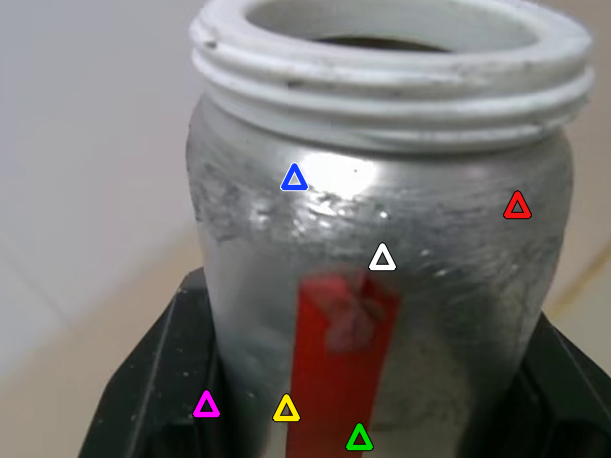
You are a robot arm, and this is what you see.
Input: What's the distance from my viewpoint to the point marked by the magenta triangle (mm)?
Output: About 61 millimeters.
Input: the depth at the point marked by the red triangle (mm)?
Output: About 56 millimeters.
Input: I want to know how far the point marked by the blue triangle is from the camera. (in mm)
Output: About 54 millimeters.
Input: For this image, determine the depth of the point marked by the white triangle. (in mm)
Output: About 54 millimeters.
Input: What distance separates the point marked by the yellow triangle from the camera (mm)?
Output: About 61 millimeters.
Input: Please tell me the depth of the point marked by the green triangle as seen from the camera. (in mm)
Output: About 61 millimeters.
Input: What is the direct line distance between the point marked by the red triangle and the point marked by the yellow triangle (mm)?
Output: About 35 millimeters.
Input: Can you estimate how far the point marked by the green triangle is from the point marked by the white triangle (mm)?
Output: About 23 millimeters.
